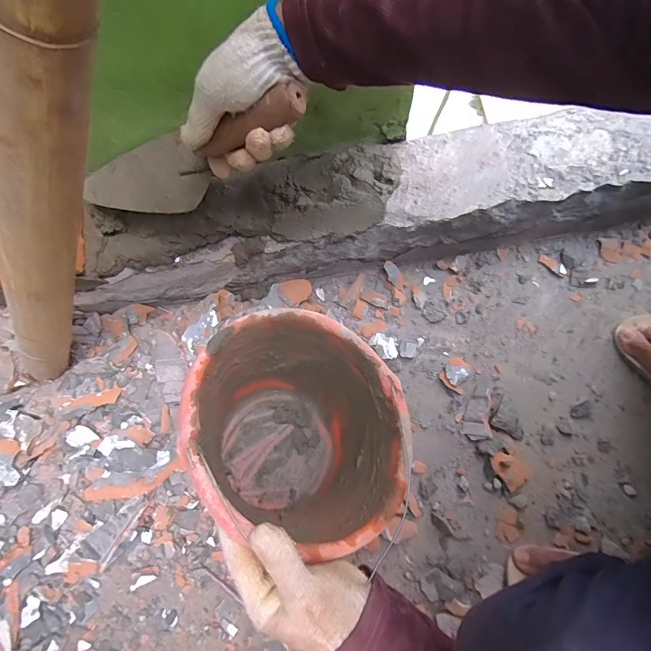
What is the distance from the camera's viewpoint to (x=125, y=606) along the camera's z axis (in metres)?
0.50

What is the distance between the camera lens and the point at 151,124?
1.420ft

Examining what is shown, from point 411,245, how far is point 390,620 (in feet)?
1.44

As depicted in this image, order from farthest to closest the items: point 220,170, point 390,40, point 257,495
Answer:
1. point 257,495
2. point 220,170
3. point 390,40

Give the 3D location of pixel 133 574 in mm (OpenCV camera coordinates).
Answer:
(-256, 333, 507)

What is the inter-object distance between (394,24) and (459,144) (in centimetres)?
31.3

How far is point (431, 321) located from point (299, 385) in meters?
0.23

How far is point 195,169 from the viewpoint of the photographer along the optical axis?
17.07 inches

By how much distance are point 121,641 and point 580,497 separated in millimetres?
637

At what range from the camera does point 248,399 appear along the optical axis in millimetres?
535

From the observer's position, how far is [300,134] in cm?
49.4

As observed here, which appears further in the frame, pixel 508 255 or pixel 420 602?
pixel 508 255

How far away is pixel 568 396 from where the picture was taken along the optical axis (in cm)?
54.6

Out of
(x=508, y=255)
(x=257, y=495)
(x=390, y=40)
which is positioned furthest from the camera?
(x=508, y=255)

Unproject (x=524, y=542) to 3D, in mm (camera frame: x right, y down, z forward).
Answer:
(263, 287, 502)

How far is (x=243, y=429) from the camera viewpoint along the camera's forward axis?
1.688 feet

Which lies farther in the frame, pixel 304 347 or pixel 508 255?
pixel 508 255

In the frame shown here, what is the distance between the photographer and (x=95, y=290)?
534 mm

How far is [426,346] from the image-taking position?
574 millimetres

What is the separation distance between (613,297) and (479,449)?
1.032 feet

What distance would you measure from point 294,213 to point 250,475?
0.35 metres

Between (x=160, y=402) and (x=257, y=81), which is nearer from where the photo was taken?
(x=257, y=81)

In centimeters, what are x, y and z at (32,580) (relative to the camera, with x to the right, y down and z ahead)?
(-38.8, 33.8, 50.2)
